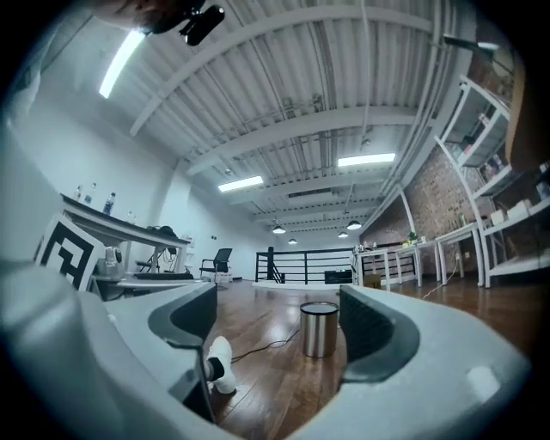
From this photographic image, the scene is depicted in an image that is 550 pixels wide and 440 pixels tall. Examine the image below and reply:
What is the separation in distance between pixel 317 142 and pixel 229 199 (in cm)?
324.4

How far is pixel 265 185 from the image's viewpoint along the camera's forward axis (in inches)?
152.58

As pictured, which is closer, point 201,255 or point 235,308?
point 235,308

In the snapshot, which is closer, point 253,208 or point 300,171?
point 300,171

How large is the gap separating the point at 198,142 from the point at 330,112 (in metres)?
2.648

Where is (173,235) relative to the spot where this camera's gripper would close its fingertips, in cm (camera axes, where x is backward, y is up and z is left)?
(-96.1, -9.7, 101.7)

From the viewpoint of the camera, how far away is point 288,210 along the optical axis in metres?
5.421

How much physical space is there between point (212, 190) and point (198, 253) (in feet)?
6.317

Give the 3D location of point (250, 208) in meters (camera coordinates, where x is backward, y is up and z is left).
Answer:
(-5.320, 0.480, 1.116)

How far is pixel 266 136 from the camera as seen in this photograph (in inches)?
79.26

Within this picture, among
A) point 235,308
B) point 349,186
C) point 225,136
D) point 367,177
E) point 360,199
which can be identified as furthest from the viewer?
point 360,199

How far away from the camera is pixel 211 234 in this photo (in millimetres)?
3583

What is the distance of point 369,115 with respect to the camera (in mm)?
1453

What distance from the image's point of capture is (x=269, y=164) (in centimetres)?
306.0

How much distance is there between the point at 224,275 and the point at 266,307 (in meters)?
2.517

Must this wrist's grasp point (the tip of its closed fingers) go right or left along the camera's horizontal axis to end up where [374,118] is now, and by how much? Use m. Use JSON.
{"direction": "right", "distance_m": 1.551}

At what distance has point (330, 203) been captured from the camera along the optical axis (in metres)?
4.849

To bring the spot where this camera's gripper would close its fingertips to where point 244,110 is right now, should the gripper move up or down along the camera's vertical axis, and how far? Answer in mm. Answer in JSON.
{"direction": "up", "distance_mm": 1931}

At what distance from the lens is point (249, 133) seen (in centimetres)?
217.1

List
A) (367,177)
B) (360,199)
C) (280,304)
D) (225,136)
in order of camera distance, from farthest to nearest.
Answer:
1. (360,199)
2. (367,177)
3. (225,136)
4. (280,304)

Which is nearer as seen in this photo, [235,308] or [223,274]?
[235,308]

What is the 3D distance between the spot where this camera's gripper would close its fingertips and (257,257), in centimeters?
367.6

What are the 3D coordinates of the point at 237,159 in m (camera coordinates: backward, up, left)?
(-2.852, 1.446, 0.945)

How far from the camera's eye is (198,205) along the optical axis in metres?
3.262

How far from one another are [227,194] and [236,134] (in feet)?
7.928

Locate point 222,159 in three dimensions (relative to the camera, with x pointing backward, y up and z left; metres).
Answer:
(-2.417, 1.254, 1.140)

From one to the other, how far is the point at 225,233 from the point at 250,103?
3636mm
